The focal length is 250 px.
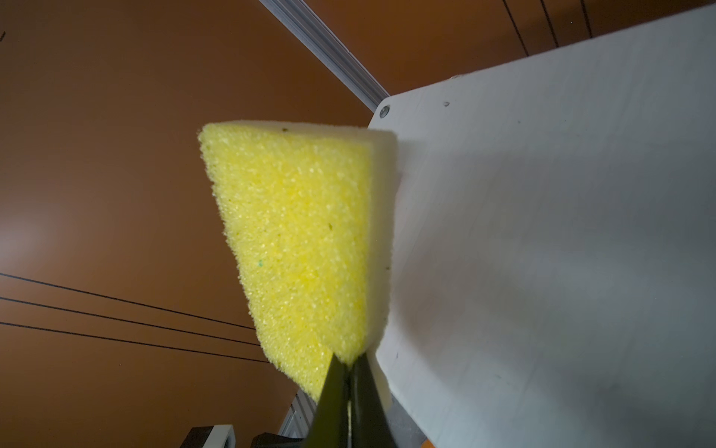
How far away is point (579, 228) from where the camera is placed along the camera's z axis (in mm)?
101

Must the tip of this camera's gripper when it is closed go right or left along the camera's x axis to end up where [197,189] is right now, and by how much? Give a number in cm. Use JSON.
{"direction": "left", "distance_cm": 30.4}

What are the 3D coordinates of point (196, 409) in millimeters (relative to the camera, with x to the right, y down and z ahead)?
(-359, 423, 590)

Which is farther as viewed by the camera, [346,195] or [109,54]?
[109,54]

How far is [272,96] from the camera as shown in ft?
1.785

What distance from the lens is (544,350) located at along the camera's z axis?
0.311 feet

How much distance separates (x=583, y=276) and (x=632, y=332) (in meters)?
0.020

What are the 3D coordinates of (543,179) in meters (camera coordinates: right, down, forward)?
(0.092, -0.016, 0.118)

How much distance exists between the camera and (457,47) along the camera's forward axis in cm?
42.6

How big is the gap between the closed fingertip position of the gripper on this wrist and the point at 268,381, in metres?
0.713

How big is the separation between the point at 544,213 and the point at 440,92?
12.8cm

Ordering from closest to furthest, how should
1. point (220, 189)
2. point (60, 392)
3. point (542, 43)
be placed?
point (220, 189) → point (542, 43) → point (60, 392)

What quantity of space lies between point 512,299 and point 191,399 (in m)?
0.736

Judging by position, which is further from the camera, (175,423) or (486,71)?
(175,423)

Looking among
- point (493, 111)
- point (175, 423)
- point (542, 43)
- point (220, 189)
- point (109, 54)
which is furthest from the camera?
point (175, 423)

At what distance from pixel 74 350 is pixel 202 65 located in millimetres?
544

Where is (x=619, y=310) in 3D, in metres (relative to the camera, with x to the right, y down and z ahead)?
(0.091, 0.029, 0.085)

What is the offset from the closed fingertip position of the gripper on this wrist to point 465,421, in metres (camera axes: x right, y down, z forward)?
(0.049, 0.029, 0.010)

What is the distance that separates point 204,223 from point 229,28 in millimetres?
362

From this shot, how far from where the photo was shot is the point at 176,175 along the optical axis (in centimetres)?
48.5

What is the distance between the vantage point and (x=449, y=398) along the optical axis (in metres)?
0.112

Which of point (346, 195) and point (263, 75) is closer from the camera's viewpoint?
point (346, 195)

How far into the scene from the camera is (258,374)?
0.652m

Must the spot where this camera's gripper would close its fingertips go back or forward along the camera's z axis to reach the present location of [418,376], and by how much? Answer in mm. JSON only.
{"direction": "forward", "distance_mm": 31}

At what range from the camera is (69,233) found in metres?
0.425

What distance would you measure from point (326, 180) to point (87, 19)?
0.582m

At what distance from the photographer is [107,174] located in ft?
1.429
